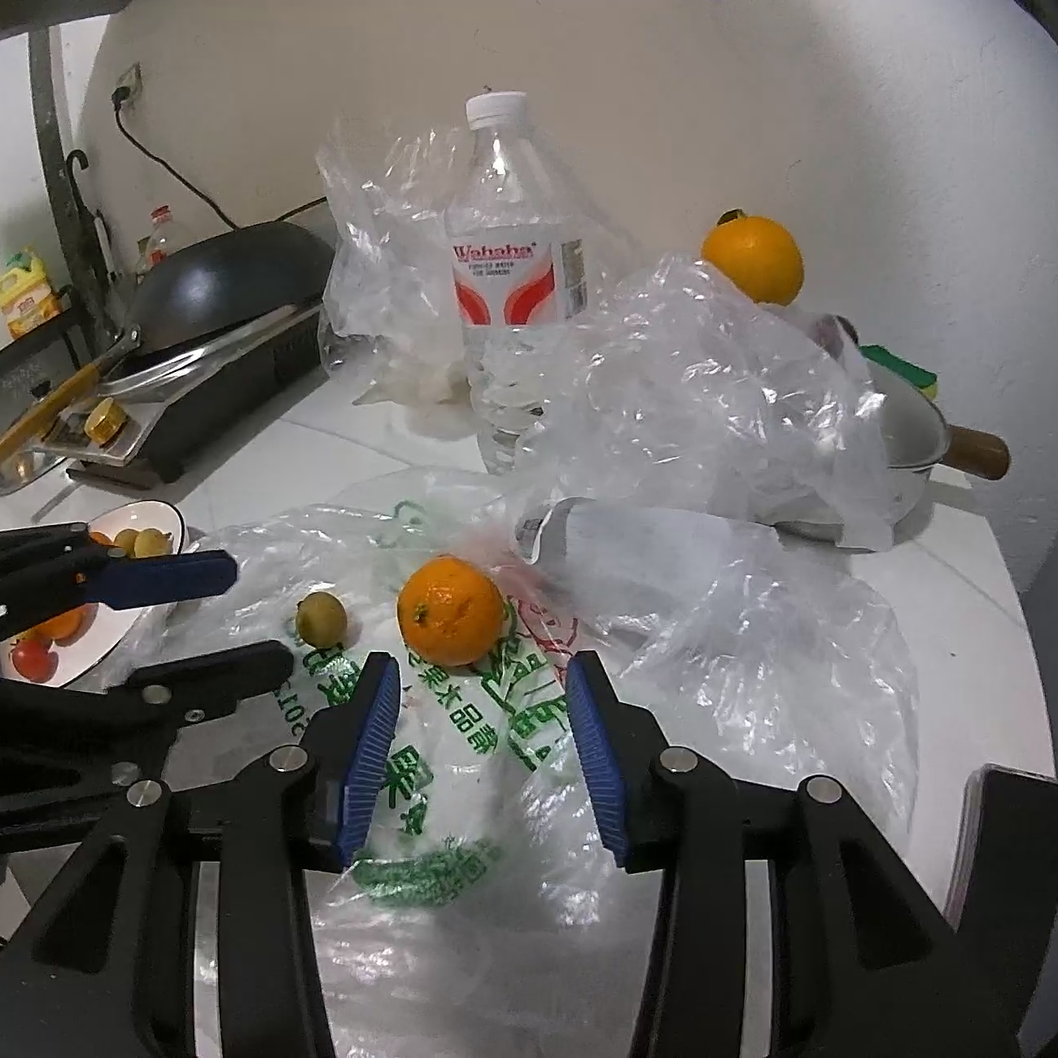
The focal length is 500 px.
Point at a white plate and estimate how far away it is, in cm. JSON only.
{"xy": [156, 518], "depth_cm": 29.9}
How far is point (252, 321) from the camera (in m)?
0.437
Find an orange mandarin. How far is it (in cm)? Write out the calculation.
Position in the image: (451, 599)
Endpoints: (406, 581), (496, 647)
Size in the image = √((496 − 406)² + (647 − 581)²) = 112 px
True size ≈ 4.5 cm
Depth = focal length × true size ÷ size in the image = 500 × 4.5 ÷ 112 = 20.1 cm
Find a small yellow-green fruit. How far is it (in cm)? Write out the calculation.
Position in the image: (321, 619)
Endpoints: (322, 591), (322, 649)
Size in the image = 649 − 591 = 58 px
True size ≈ 2.7 cm
Depth = focal length × true size ÷ size in the image = 500 × 2.7 ÷ 58 = 23.3 cm
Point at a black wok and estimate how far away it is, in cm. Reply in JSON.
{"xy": [221, 286], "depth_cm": 42.5}
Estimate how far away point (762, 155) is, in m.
0.329
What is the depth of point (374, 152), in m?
0.268
